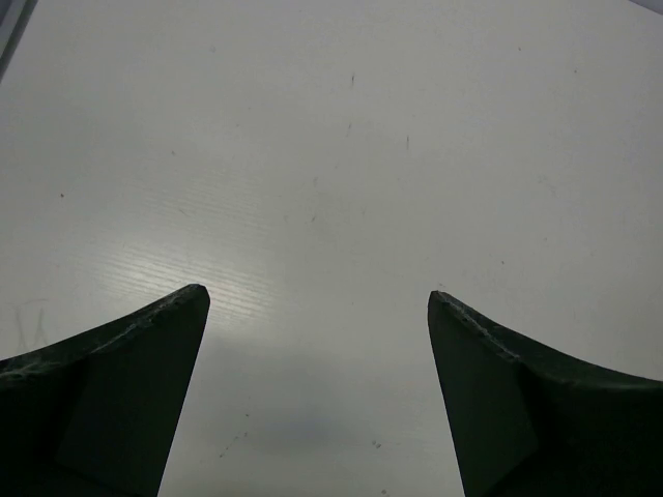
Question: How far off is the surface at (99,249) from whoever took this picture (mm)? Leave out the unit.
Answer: 332

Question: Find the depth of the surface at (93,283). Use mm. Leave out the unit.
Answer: 327

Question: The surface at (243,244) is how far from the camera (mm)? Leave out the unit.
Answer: 361

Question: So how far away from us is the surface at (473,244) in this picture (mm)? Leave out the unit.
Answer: 416

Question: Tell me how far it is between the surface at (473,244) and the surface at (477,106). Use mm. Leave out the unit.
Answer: 159

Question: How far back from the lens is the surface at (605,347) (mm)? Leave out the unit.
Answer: 432

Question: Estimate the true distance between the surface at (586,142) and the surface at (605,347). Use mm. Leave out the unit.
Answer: 237

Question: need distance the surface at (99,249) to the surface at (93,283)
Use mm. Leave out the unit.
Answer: 28

